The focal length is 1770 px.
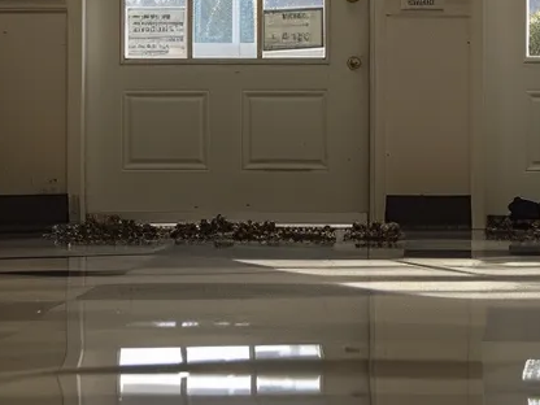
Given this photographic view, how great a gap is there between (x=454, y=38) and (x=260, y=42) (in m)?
0.74

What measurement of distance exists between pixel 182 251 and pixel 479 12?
162 cm

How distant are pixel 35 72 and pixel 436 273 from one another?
2.34 metres

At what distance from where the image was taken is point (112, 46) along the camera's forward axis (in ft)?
22.1

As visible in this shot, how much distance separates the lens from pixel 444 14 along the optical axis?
6.53m

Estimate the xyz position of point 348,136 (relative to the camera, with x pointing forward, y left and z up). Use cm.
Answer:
(669, -30, 25)

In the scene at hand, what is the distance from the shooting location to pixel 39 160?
21.9 feet

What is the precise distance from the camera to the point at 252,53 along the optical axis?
22.0ft

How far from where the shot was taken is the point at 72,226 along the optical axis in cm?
626

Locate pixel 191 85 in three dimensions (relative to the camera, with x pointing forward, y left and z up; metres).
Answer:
(6.73, 0.30, 0.45)

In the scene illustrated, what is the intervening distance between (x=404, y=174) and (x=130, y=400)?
12.7 ft

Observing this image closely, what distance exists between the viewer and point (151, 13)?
22.1 feet

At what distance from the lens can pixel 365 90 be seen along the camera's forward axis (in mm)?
6675

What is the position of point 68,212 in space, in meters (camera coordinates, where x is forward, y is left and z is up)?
(6.68, 0.75, -0.03)

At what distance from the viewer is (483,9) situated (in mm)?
6545

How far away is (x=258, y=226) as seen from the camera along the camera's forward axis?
6.03 meters

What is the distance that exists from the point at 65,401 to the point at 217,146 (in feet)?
13.0
